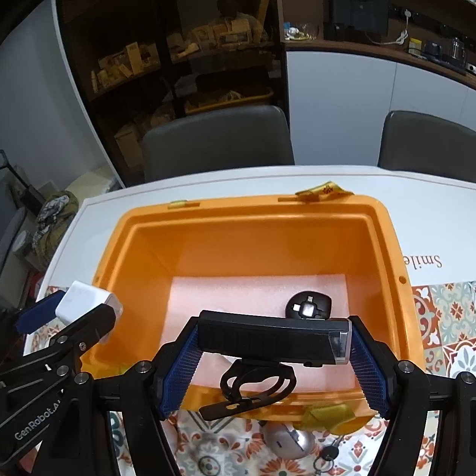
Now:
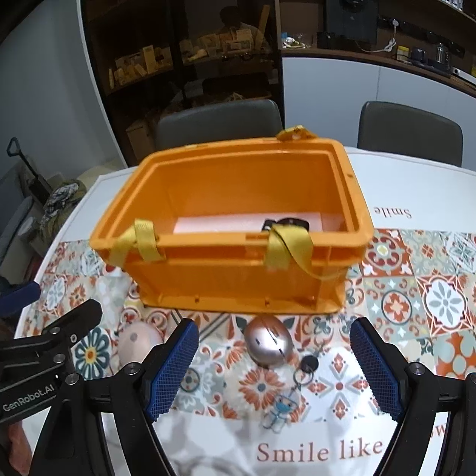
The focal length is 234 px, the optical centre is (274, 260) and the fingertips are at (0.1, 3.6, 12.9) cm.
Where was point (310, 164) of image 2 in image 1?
[341, 229]
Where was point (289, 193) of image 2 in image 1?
[310, 257]
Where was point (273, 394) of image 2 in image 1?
out of view
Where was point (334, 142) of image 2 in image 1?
[375, 203]
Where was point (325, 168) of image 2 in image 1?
[360, 235]
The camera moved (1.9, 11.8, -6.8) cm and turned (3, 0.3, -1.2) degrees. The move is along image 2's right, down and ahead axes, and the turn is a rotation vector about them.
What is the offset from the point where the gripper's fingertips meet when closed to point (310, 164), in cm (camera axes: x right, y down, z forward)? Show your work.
Same point in image 1: (341, 229)
Lens distortion: too large to triangulate
Estimated depth ≈ 30.8 cm
Right of the camera ≈ 5.2 cm
Down from the camera ≈ -13.6 cm
From the fingertips = (right, down, depth) − fingertips = (5.2, -13.6, 30.8) − (0.1, 3.6, 12.9) = (5.1, -17.2, 17.9) cm
Is that point where the fingertips would close? no
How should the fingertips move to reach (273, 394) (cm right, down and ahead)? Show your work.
Same point in image 1: out of view, so can't triangulate
Estimated depth ≈ 23.9 cm
Right of the camera ≈ -0.1 cm
Down from the camera ≈ 15.5 cm
From the fingertips = (right, down, depth) − fingertips = (-0.1, 15.5, 23.9) − (0.1, 3.6, 12.9) = (-0.2, 11.9, 11.0) cm
Is that point where the fingertips would close? no
